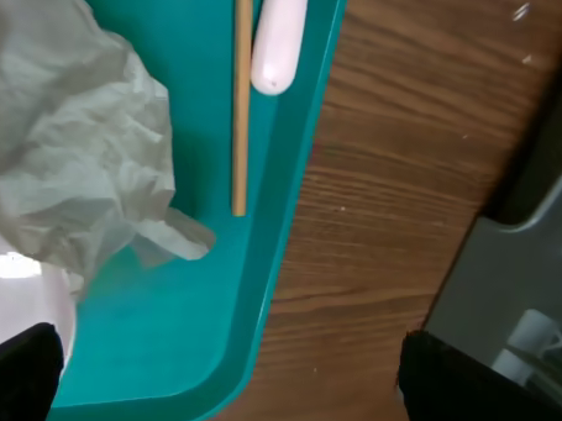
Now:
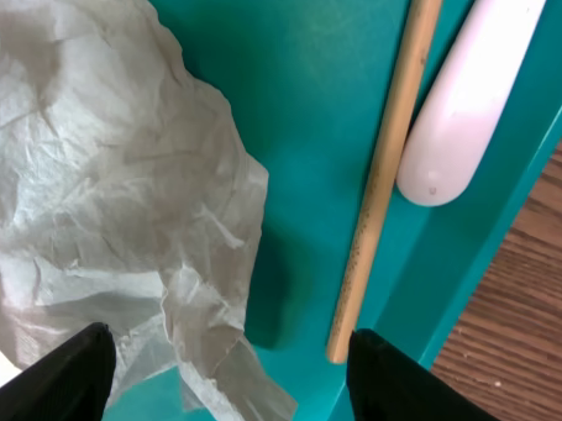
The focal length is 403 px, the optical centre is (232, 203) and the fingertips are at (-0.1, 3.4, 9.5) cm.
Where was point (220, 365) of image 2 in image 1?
[166, 215]
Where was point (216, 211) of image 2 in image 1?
[139, 120]
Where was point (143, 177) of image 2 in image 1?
[84, 104]
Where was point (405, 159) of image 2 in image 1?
[253, 66]
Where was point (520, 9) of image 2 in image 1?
out of view
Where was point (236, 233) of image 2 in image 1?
[156, 131]
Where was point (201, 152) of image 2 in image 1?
[121, 80]
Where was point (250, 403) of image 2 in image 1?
[187, 231]
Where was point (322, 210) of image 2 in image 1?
[209, 111]
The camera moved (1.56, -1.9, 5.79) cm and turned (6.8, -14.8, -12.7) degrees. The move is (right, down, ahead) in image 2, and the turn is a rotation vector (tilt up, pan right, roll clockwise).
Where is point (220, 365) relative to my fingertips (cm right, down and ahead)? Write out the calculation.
In image 1: (166, 215)
Lens distortion: small
With the camera's turn undone = (166, 215) rotated by (-6.8, 14.8, 12.7) degrees = (264, 259)
Disparity in y = 259 - 365 = -106 px
Pixels from centre = 259 - 203 = 56 px
Depth = (focal length * move down - pixels from centre * move ahead) / disparity = (403 * (-1.9) - 56 * 5.79) / (-106) = (-765.7 - 324.24) / (-106) = -1089.94 / (-106) = 10.3 cm
Right of the camera = (x - centre x) * depth / focal length = (220 - 232) * 10.3 / 403 = -0.3 cm
Down from the camera = (y - centre y) * depth / focal length = (365 - 203) * 10.3 / 403 = 4.1 cm
From the fingertips = (right, down, depth) - fingertips = (-0.3, 4.1, 10.3) - (-0.1, 3.4, 9.5) = (-0.2, 0.7, 0.8) cm
Between the fingers? maybe
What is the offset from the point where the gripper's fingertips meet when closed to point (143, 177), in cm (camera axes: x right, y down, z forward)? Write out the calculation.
In image 1: (84, 104)
Lens distortion: small
With the camera's turn undone = (84, 104) rotated by (-6.8, 14.8, 12.7) degrees = (214, 140)
Disparity in x = 214 - 143 = 71 px
Pixels from centre = 214 - 232 = -18 px
Depth = (focal length * move right - pixels from centre * move ahead) / disparity = (403 * 1.56 - (-18) * 5.79) / 71 = (628.68 - (-104.22)) / 71 = 732.9 / 71 = 10.3 cm
Right of the camera = (x - centre x) * depth / focal length = (143 - 232) * 10.3 / 403 = -2.3 cm
Down from the camera = (y - centre y) * depth / focal length = (177 - 203) * 10.3 / 403 = -0.7 cm
From the fingertips = (right, down, depth) - fingertips = (-2.3, -0.7, 10.3) - (-0.1, 3.4, 9.5) = (-2.2, -4.1, 0.8) cm
Between the fingers? no
